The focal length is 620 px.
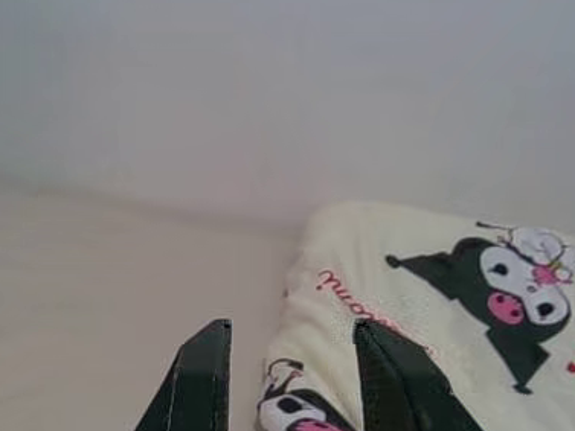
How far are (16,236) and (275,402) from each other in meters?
0.468

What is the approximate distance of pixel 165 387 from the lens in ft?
0.274

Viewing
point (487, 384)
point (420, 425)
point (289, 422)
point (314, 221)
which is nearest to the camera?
point (420, 425)

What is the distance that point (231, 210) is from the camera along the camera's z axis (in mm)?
920

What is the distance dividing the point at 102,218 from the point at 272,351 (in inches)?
14.75

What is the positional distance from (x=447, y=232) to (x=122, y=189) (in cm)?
47.1

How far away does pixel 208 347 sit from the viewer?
9.1 centimetres

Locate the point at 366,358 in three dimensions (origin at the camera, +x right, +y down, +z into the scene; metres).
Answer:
(0.013, 0.024, 0.103)

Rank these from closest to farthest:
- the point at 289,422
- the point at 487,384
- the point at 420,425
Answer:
the point at 420,425 → the point at 289,422 → the point at 487,384

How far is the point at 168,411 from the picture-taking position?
0.079 meters

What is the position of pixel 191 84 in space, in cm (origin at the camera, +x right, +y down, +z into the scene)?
(-13.1, -17.7, 84.5)

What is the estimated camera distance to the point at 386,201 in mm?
886

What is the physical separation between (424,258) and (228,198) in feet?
1.004

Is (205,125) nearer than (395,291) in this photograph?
No

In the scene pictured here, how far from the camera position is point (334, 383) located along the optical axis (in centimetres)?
56.4

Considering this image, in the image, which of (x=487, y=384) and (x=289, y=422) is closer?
(x=289, y=422)

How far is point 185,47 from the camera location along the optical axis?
827mm

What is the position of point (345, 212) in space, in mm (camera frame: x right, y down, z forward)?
(75, -3, 835)

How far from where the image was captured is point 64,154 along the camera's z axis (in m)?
0.909

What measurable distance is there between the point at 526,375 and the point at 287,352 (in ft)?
0.816

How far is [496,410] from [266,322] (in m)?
0.269

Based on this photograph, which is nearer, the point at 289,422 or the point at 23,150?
the point at 289,422

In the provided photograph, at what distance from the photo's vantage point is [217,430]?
0.246ft
